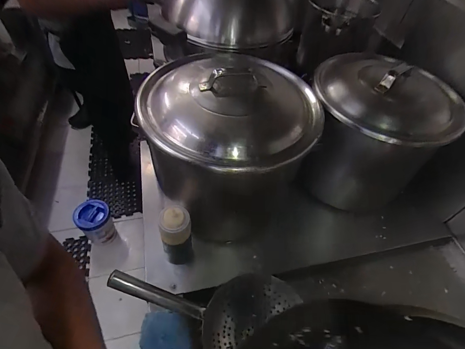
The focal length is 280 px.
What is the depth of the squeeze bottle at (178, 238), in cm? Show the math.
Opposite edges: (173, 205), (178, 264)
True size: about 13.8 cm
Apparent size = sqrt((178 - 173)^2 + (264 - 205)^2) = 59 px
Distance = focal length * true size / apparent size = 280 * 13.8 / 59 = 65.5 cm
